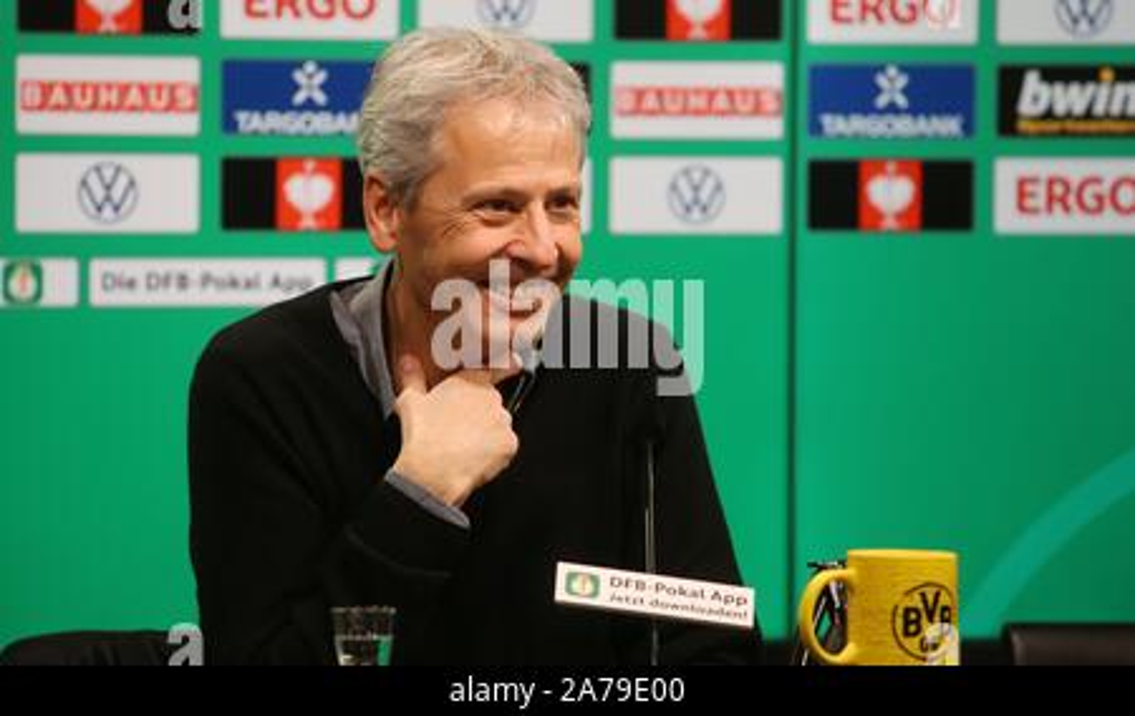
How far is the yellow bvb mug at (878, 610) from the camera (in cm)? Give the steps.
Opposite edges: (798, 606), (959, 606)
Actual size: about 12.5 cm
Size in the image = 959 - 798 = 161 px
Focal length: about 6860 px
Depth = focal length * actual size / size in the image = 6860 * 12.5 / 161 = 532.6 cm
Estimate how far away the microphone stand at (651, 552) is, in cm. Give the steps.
Opposite edges: (647, 442), (653, 665)
Actual size: about 17.7 cm
Size in the image = sqrt((653 - 647)^2 + (665 - 442)^2) = 223 px
Depth = focal length * actual size / size in the image = 6860 * 17.7 / 223 = 544.5 cm
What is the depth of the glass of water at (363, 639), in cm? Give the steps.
Opposite edges: (333, 636), (394, 636)
Actual size: about 4.7 cm
Size in the image = 394 - 333 = 61 px
Depth = focal length * actual size / size in the image = 6860 * 4.7 / 61 = 528.6 cm
